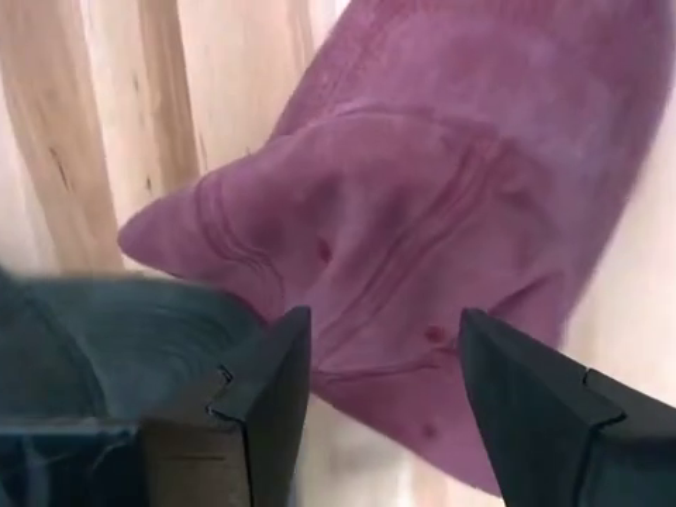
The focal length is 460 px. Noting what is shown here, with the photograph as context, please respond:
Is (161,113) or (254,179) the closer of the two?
(254,179)

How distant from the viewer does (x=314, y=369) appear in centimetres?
18.8

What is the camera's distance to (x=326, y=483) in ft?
0.763

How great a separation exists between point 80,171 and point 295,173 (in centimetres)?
12.3

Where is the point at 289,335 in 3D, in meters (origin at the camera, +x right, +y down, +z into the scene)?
(-0.009, 0.016, 0.087)

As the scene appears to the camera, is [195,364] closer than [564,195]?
No

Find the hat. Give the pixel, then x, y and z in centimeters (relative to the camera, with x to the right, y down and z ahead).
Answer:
(455,183), at (3.8, -2.3, 14.9)

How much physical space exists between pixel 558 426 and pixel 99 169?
215 millimetres

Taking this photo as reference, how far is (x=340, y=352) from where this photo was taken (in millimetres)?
179

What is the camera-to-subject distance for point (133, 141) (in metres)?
0.209

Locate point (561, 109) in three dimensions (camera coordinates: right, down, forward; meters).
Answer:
(0.075, -0.048, 0.151)

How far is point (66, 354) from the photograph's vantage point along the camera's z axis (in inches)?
7.78

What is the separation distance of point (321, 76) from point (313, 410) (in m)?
0.154

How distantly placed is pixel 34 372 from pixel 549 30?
0.775 feet

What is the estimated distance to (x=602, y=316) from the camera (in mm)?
207

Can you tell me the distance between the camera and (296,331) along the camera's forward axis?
8.9 cm

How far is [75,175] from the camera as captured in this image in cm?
21.4
